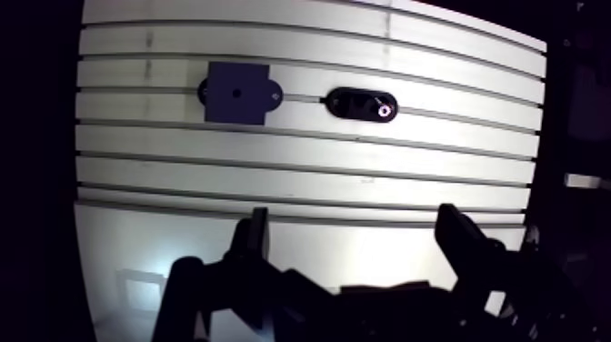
The camera sees the table at <300, 186> at a depth of 0.512 m.
Comparing the black holder at <350, 103> and the block at <257, 103>, the more distant object is the black holder.
The camera depth at the bolt at <385, 110> is 0.449 m.
